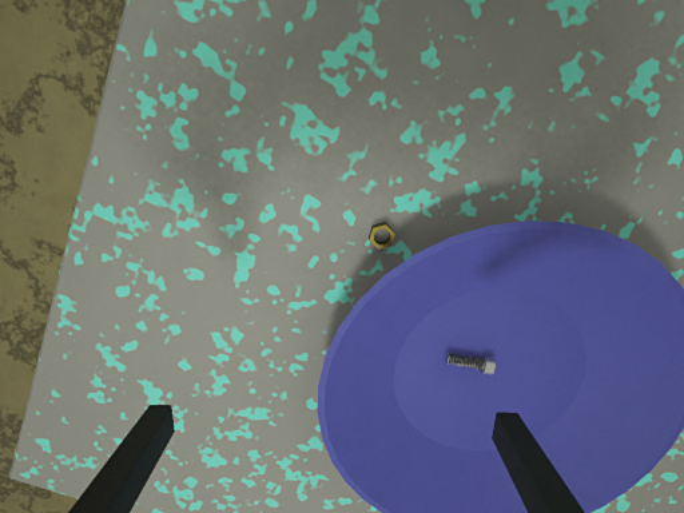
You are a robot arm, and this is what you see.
Prompt: Is the spot at <572, 95> or the bolt located at <472, 362> the nearer one?
Response: spot at <572, 95>

Prompt: Is the spot at <277, 159> or the plate located at <552, 353> the nearer one?
Response: spot at <277, 159>

Prompt: how far apart the plate located at <552, 353> and the bolt located at <472, 362>
In millimeters, please. Leave out the unit.
Response: 40

Prompt: In three-dimensional space, how far apart are the spot at <572, 95> and the nut located at <385, 242> in millimeters? Leave out the unit.
Response: 91

Prompt: Camera distance of the nut located at <385, 242> in millimeters? Leave out the unit.
Response: 167

Prompt: please estimate depth for the spot at <494, 215>
In millimeters, please. Leave out the unit.
Response: 166

